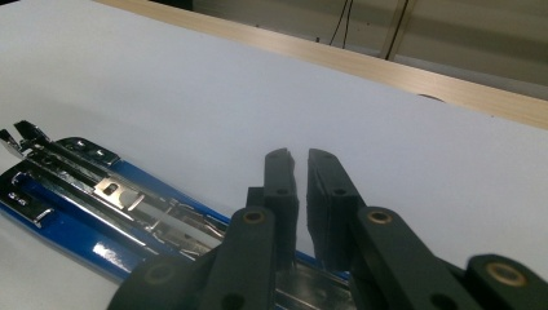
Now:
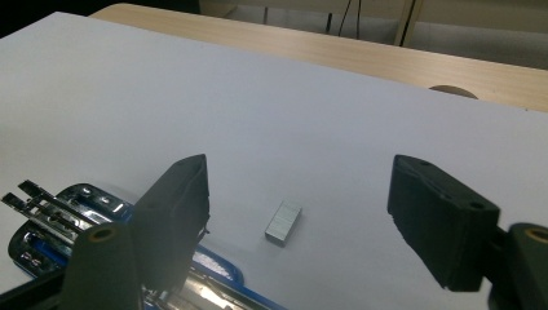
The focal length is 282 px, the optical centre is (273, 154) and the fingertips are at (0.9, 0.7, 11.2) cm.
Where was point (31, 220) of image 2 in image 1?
[24, 159]
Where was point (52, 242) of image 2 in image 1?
[44, 181]
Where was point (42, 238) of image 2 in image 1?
[33, 178]
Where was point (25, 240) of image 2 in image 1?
[12, 182]
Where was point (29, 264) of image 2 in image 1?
[15, 203]
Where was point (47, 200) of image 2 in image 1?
[41, 145]
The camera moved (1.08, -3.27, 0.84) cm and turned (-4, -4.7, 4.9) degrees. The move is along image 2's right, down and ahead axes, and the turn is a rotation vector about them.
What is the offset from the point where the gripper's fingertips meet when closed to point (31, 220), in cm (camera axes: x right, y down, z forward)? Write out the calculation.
Match in image 1: (24, 159)
Lens distortion: small
Corrected for the turn = (24, 159) rotated by (4, 4.7, -4.9) degrees = (63, 159)
Shift in y = 159 - 220 = -61 px
Pixels from centre = 159 - 154 = 5 px
Depth = (focal length * move down - pixels from centre * move ahead) / shift = (282 * (-3.27) - 5 * 0.84) / (-61) = (-922.14 - 4.2) / (-61) = -926.34 / (-61) = 15.2 cm
Right of the camera: about -13.2 cm
Down from the camera: about 3.6 cm
From the fingertips = (right, down, depth) - fingertips = (-13.2, 3.6, 15.2) - (0.9, 0.7, 11.2) = (-14.1, 2.9, 4.0) cm
Between the fingers? no
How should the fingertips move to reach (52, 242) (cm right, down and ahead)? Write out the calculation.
Match in image 1: (44, 181)
Lens distortion: small
Corrected for the turn = (44, 181) rotated by (4, 4.7, -4.9) degrees = (83, 177)
Shift in y = 177 - 242 = -65 px
Pixels from centre = 177 - 154 = 23 px
Depth = (focal length * move down - pixels from centre * move ahead) / shift = (282 * (-3.27) - 23 * 0.84) / (-65) = (-922.14 - 19.32) / (-65) = -941.46 / (-65) = 14.5 cm
Right of the camera: about -11.5 cm
Down from the camera: about 4.6 cm
From the fingertips = (right, down, depth) - fingertips = (-11.5, 4.6, 14.5) - (0.9, 0.7, 11.2) = (-12.4, 3.9, 3.3) cm
Between the fingers? no
